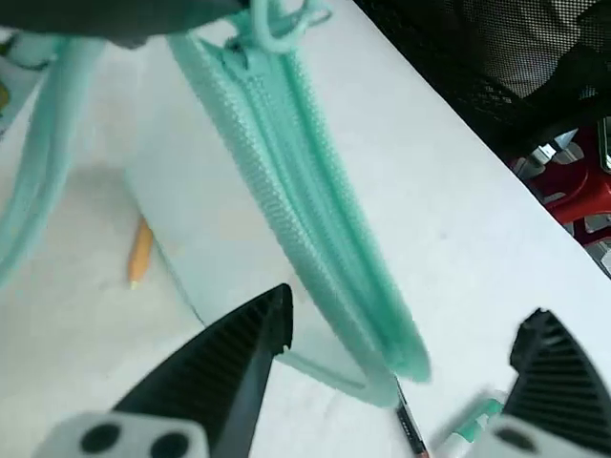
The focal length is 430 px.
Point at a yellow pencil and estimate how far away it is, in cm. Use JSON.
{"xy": [143, 243], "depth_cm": 29.2}
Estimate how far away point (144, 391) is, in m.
0.089
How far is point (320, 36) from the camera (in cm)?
39.9
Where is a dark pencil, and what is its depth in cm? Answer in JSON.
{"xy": [412, 434], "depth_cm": 32.3}
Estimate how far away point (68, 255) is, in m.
0.273
